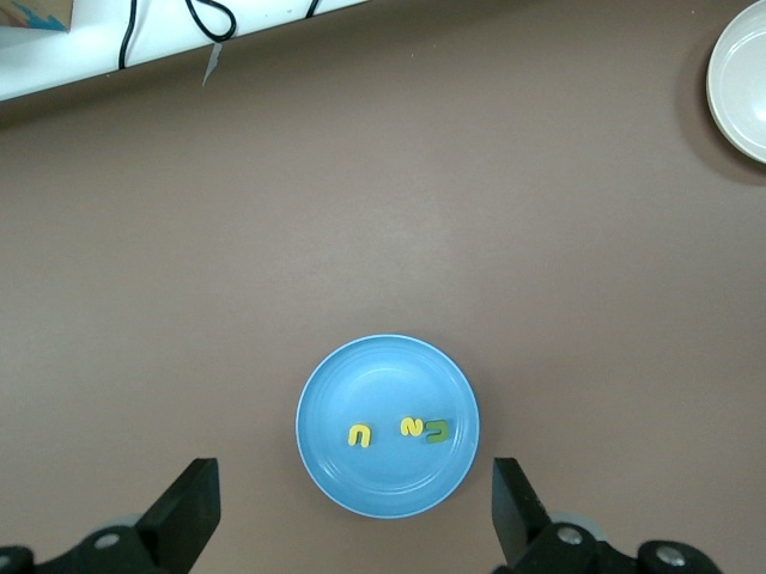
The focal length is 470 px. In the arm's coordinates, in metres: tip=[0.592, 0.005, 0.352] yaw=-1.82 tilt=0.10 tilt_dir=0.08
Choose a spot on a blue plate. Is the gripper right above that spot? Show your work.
Blue plate: pixel (384, 376)
Going straight down, the gripper lands at: (389, 351)
Offset right in the picture ~ -0.005 m
Offset up in the picture ~ -0.027 m
Picture right, in the arm's axes = (cos(yaw), sin(yaw)) = (cos(-1.82), sin(-1.82)) = (-0.247, -0.969)
Picture up, in the arm's axes = (-sin(yaw), cos(yaw)) = (0.969, -0.247)
Move = offset right * picture right + offset up * picture up = -0.005 * (-0.247, -0.969) + (-0.027) * (0.969, -0.247) = (-0.025, 0.012) m
Target = tip + move = (0.592, 0.005) + (-0.025, 0.012) = (0.567, 0.017) m
Distance to move = sqrt((-0.025)**2 + 0.012**2) = 0.028 m
Lined up (within 0.02 m)? 0.028 >= 0.02, so no
